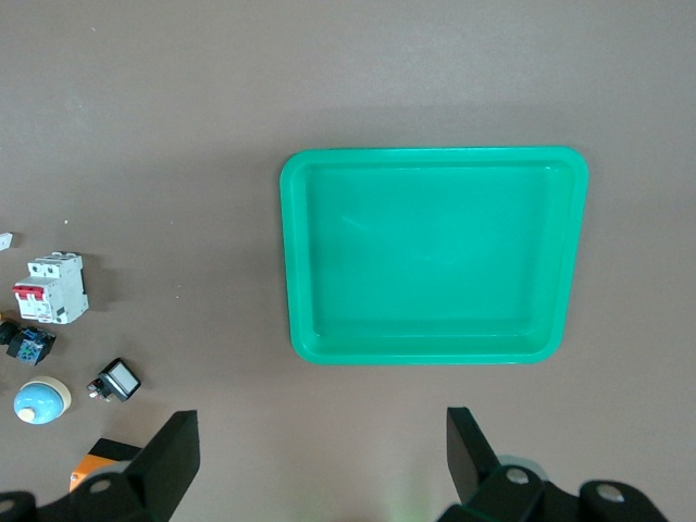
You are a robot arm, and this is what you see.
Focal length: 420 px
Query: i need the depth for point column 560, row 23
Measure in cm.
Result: ~42.1 cm
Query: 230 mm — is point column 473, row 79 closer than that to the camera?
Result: no
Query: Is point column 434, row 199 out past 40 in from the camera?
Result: no
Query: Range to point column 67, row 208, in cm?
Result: ~50.0 cm
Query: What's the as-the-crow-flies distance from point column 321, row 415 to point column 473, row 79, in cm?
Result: ~46.6 cm
